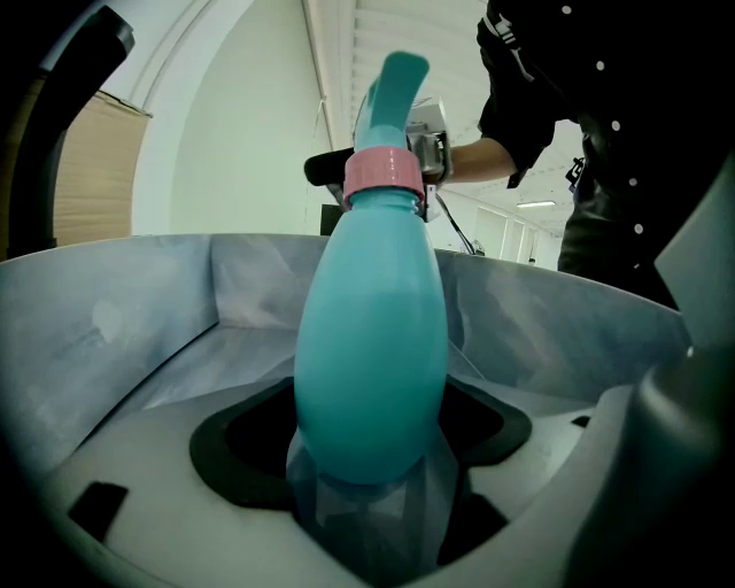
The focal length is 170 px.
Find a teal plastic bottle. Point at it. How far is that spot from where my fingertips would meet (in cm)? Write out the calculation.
Where the fingertips would meet: at (380, 372), depth ~ 11.0 cm
Teal plastic bottle: at (373, 341), depth ~ 5.7 cm
Forward = object depth - fingertip depth = 5.7 - 11.0 = -5.3 cm
Right of the fingertips ~ -0.6 cm
Down from the fingertips ~ -3.7 cm
Total distance = sqrt(forward**2 + right**2 + down**2) = sqrt((-5.3)**2 + (-0.6)**2 + (-3.7)**2) = 6.5 cm
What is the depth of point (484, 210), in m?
3.550
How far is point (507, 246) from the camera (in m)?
3.638
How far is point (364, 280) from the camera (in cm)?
6.1
